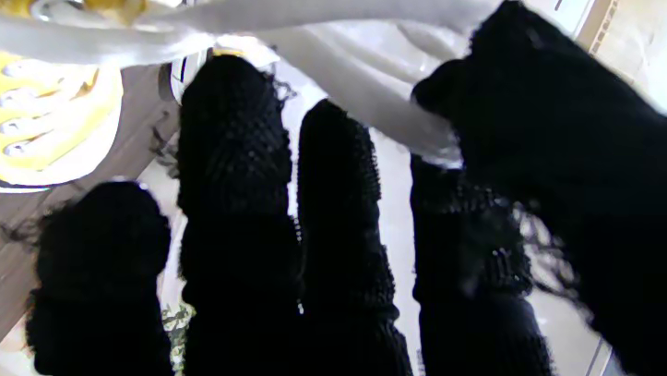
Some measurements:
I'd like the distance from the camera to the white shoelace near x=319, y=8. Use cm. ~11.0 centimetres.
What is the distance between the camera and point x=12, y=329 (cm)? ~49.7 centimetres.
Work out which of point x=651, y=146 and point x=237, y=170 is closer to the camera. Point x=651, y=146.
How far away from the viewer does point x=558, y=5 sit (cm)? ~65.4 centimetres.
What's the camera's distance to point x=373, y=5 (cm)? ~11.0 centimetres.
